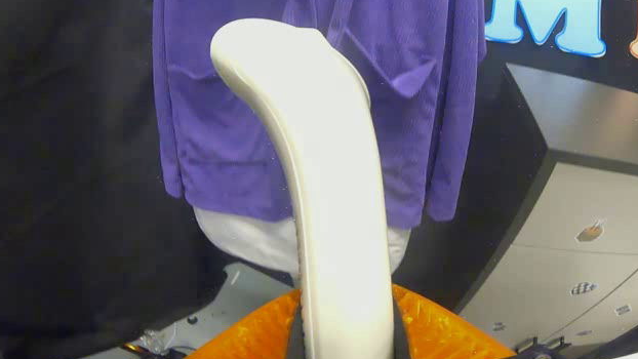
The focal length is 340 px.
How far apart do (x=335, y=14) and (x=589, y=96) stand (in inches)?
16.43

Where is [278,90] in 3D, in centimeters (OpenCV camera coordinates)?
(-1.4, -3.5, 11.1)

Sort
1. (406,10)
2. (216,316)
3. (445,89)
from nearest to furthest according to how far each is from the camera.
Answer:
(406,10)
(445,89)
(216,316)

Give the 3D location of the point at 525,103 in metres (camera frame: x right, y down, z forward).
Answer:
(0.266, -0.108, 0.365)

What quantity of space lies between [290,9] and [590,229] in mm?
440

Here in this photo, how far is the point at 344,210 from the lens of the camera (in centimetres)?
10.7

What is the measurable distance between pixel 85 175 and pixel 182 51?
65.0cm

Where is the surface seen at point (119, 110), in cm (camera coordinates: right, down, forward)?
(-54.7, -19.7, 78.2)

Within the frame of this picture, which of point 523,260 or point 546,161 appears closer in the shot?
point 546,161

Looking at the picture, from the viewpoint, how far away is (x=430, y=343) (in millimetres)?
88

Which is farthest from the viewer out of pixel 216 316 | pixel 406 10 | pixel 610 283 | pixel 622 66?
pixel 216 316

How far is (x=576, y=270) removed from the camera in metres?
0.364

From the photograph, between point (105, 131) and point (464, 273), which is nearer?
point (464, 273)

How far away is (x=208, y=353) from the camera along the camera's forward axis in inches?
3.37

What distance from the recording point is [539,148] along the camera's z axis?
0.303 meters

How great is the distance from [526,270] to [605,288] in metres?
0.187

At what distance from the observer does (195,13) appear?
0.314 m

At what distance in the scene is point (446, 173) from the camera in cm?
37.5

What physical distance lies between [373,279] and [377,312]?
1.3cm

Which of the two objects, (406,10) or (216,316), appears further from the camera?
(216,316)

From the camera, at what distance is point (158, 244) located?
40.39 inches

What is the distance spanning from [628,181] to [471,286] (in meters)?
0.303

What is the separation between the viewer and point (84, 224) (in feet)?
2.593
